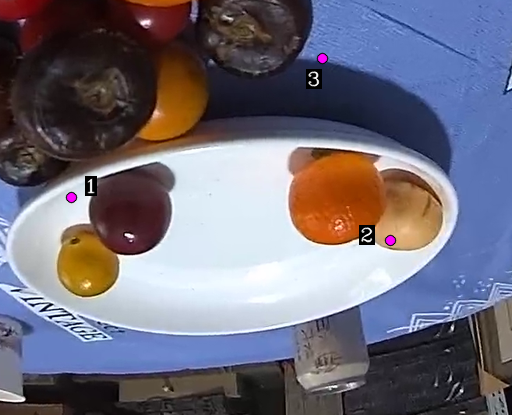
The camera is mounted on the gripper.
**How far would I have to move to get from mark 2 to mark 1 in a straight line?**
about 168 millimeters

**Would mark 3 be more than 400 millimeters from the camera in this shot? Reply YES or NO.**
NO

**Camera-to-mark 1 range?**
about 233 millimeters

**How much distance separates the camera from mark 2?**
about 249 millimeters

